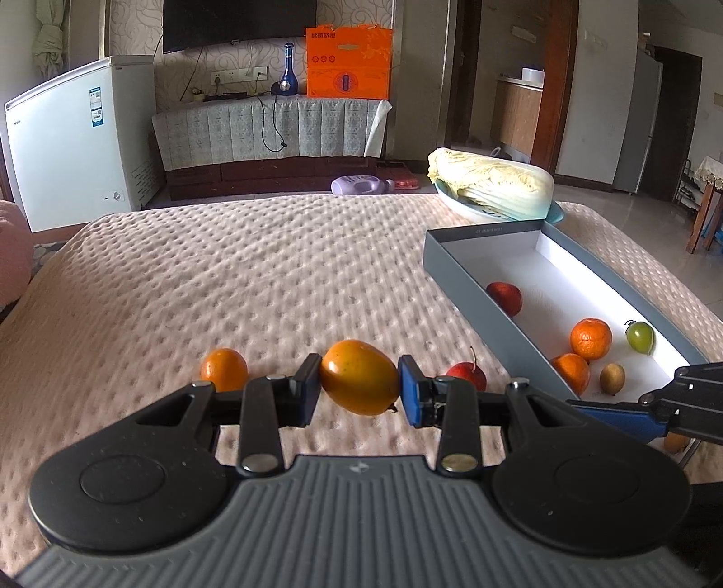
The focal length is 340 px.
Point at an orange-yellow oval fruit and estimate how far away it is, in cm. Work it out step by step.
Pixel: (359, 377)
Opposite edges: (323, 356), (397, 400)
Apparent size = √((397 - 323)² + (400 - 356)²) = 86 px
True size ≈ 3.5 cm
Distance from the camera = focal length × true size / apparent size = 340 × 3.5 / 86 = 13.8 cm
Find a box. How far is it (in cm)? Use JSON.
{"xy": [465, 280], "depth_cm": 27.2}
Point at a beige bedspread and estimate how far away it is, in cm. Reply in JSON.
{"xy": [248, 280], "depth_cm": 32.0}
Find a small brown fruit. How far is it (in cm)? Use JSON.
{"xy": [612, 377], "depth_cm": 20.0}
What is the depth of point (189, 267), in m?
0.33
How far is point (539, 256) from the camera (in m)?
0.38
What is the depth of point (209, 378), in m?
0.20
